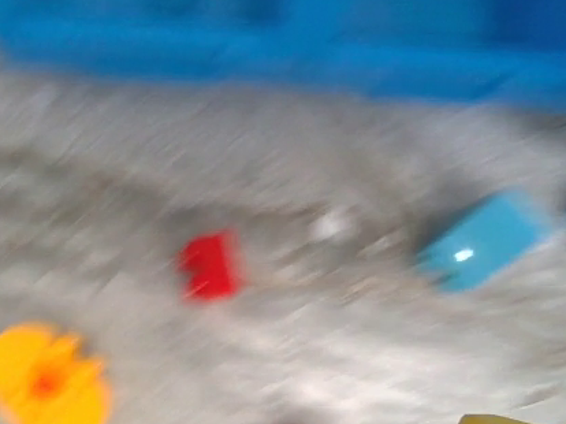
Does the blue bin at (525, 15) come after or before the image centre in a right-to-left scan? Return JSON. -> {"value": "before"}
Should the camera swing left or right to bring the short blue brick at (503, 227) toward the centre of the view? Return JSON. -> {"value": "right"}
